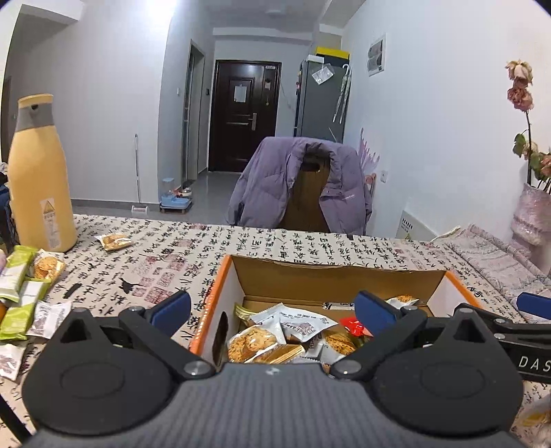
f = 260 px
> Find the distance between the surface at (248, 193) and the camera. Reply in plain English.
The z-distance from the camera to the surface at (248, 193) is 3.6 ft.
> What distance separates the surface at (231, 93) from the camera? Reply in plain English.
The camera sees the surface at (231, 93) at a depth of 13.3 ft.
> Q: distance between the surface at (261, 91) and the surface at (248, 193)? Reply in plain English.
distance from the surface at (261, 91) to the surface at (248, 193) is roughly 12.3 ft
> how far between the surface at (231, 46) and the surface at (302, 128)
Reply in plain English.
Straight-line distance, the surface at (231, 46) to the surface at (302, 128): 8.1 ft.
